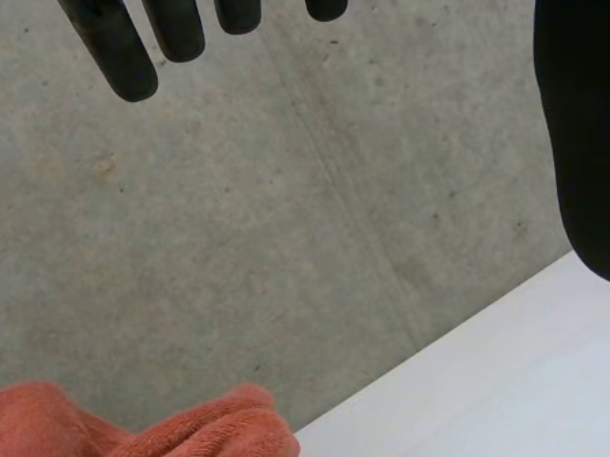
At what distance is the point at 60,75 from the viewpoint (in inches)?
24.42

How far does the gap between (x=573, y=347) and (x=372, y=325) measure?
256mm

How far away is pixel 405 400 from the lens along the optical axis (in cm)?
64.1

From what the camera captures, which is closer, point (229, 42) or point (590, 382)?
point (590, 382)

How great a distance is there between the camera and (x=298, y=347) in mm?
703

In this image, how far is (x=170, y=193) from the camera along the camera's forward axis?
65.6 cm

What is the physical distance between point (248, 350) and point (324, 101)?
334mm

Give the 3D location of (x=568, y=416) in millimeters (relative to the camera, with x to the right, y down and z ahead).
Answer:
(236, 169, 473)

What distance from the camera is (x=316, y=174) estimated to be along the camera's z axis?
69.5cm

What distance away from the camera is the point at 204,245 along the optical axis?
668 millimetres

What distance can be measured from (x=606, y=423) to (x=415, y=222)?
13.82 inches

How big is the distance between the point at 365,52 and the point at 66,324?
1.644ft

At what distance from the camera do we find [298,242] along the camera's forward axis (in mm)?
695

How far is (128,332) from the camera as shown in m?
0.655

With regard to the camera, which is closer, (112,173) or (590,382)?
(590,382)

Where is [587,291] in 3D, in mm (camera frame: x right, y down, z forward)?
(353, 79, 650)

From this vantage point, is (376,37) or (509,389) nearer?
(509,389)

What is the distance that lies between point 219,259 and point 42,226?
20.4 cm

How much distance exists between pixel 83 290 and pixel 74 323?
39 mm

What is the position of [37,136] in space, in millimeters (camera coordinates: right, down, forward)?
(-304, -105, 619)

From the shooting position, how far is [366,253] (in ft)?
2.352
